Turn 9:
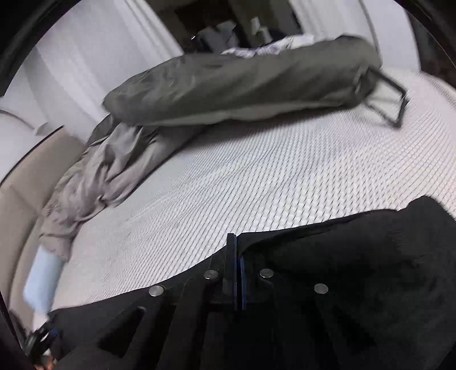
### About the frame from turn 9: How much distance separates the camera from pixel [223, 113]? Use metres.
0.316

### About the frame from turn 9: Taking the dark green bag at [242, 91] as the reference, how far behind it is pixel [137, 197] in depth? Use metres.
0.159

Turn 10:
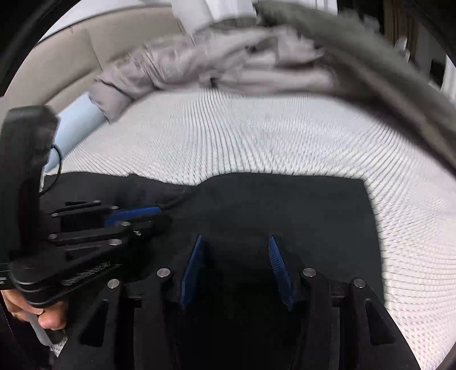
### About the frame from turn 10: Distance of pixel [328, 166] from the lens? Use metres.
0.200

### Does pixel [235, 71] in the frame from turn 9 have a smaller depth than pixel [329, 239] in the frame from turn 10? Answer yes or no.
No.

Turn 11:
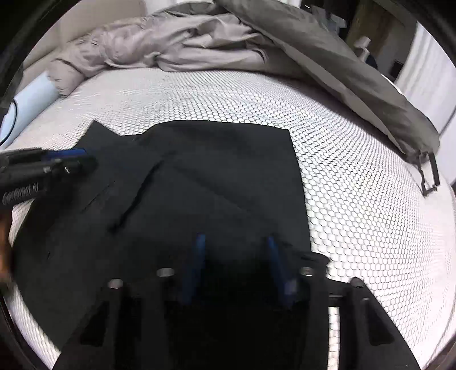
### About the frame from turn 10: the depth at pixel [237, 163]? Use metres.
0.226

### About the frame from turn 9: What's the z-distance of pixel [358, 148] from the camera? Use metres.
0.199

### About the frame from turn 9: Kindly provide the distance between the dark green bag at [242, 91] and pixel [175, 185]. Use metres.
0.236

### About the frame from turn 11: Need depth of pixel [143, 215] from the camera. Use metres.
0.139

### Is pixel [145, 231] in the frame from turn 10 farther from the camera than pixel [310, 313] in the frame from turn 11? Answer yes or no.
Yes.

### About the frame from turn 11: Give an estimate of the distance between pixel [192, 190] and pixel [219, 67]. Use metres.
0.421

